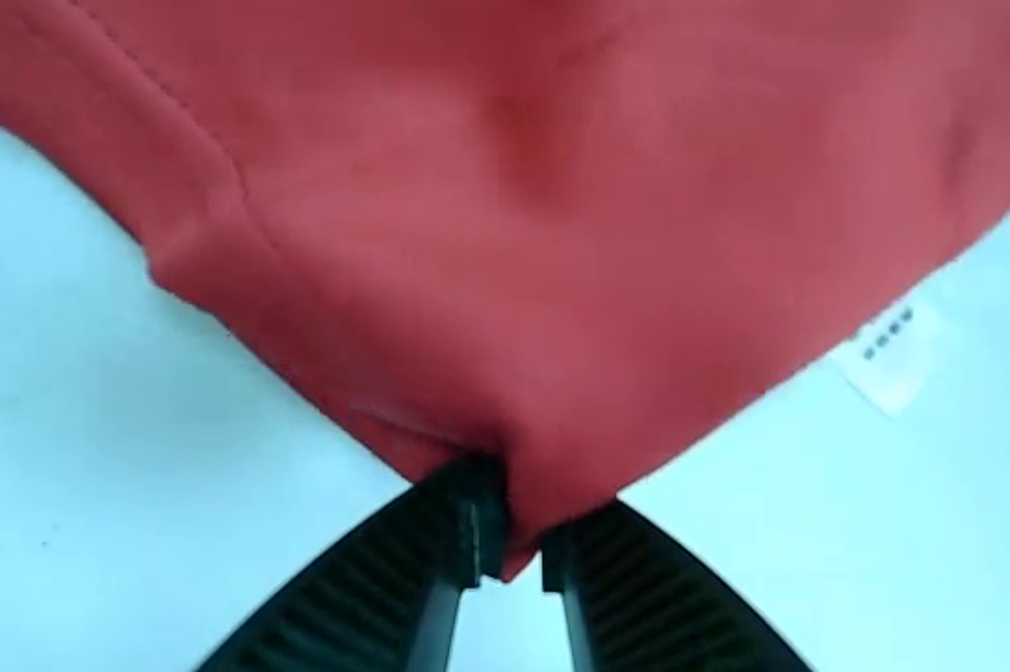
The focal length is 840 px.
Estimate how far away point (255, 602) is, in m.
0.17
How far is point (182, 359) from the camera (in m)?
0.14
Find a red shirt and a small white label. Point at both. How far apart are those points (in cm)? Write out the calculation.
Red shirt: pixel (596, 158), depth: about 12.3 cm
Small white label: pixel (886, 353), depth: about 14.6 cm
Offset across the image: about 5.9 cm
Depth offset = 14.6 - 12.3 = 2.3 cm
Distance = sqrt(offset across the image^2 + depth offset^2) = sqrt(5.9^2 + 2.3^2) = 6.3 cm
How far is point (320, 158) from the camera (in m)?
0.12
